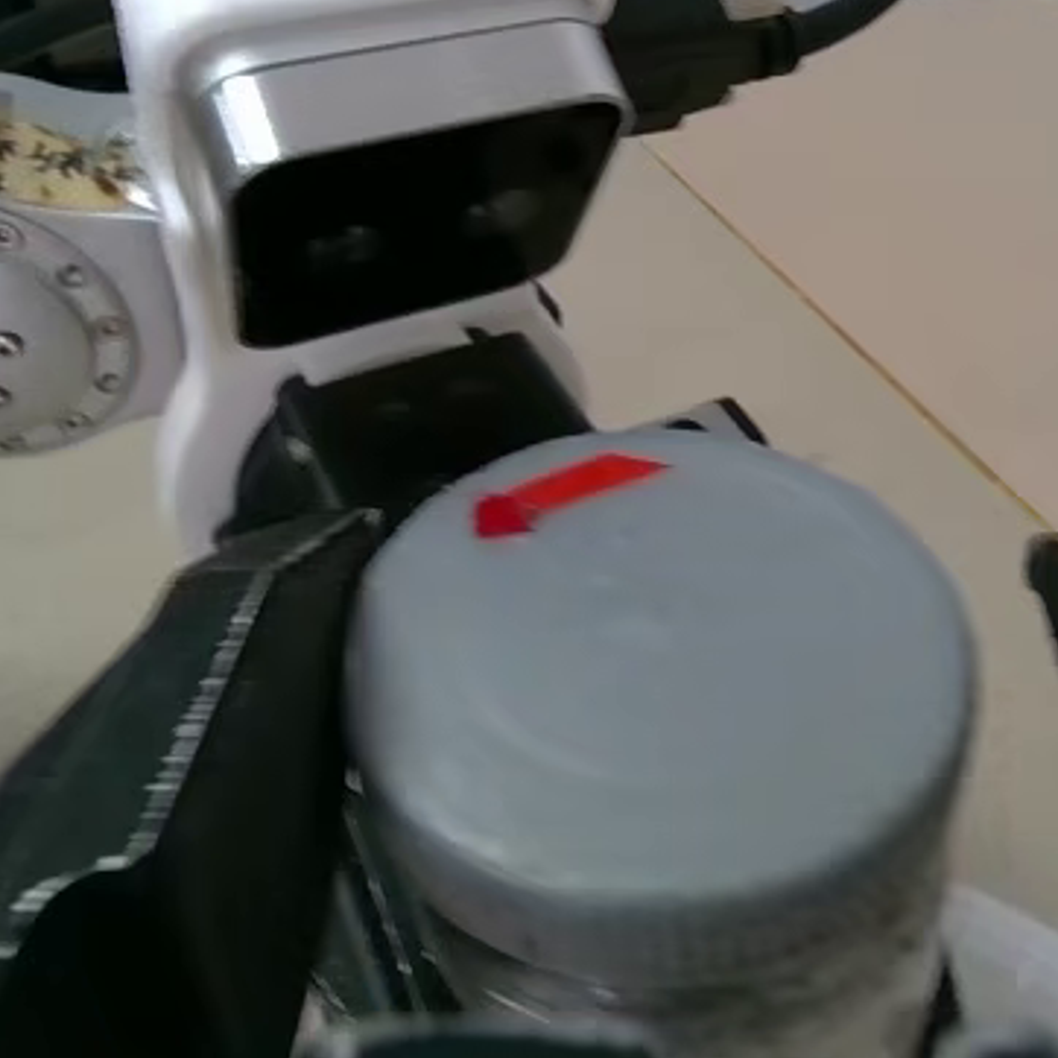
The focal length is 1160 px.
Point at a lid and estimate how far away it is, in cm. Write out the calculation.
Position in the image: (664, 699)
Endpoints: (352, 707), (971, 707)
Size in the image = 971 - 352 = 619 px
True size ≈ 4.5 cm
Distance from the camera = focal length × true size / size in the image = 1160 × 4.5 / 619 = 8.4 cm
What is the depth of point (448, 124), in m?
0.11
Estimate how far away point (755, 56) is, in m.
0.15
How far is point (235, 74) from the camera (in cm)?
10.3
